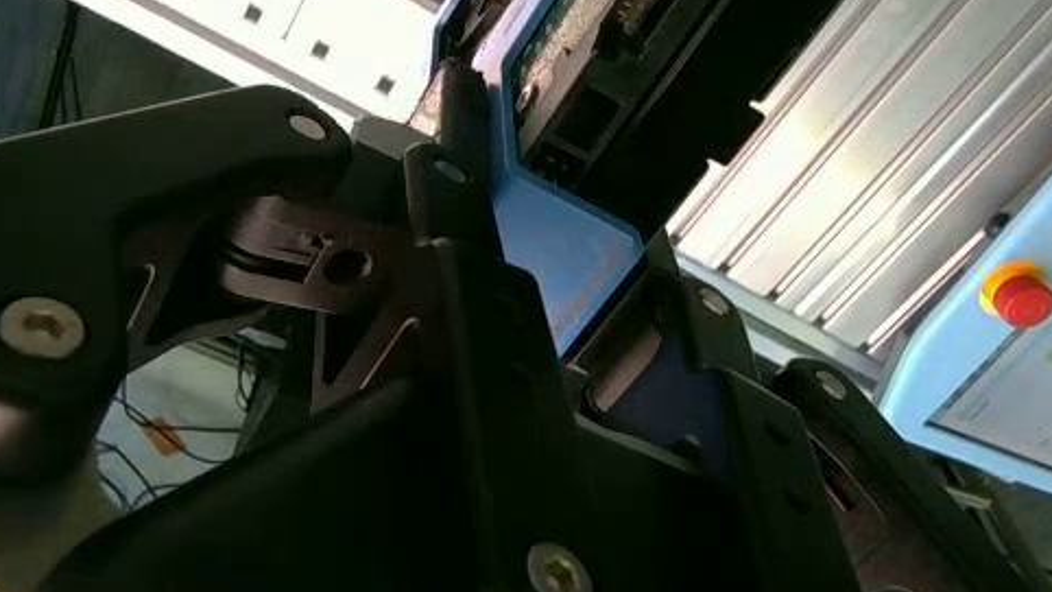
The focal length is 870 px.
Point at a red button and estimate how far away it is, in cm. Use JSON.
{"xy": [1020, 300], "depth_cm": 47.5}
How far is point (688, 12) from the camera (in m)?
0.121
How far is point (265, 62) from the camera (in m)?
0.478
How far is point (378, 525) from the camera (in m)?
0.070
